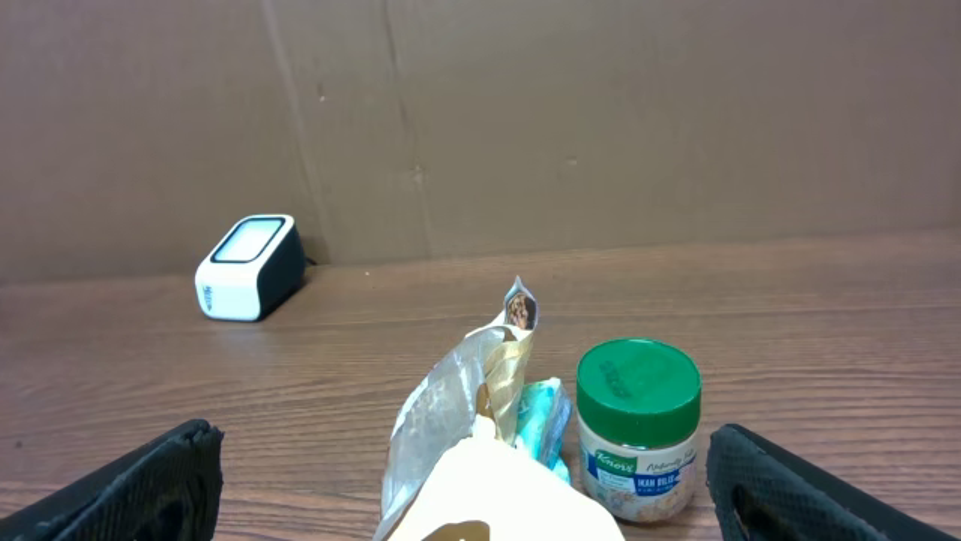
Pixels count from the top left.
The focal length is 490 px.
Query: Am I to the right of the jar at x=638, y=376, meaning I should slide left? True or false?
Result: False.
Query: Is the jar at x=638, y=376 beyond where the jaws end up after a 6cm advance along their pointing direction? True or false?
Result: True.
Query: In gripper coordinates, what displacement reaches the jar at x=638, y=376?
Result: Right: 8.7cm; down: 9.1cm; forward: 14.4cm.
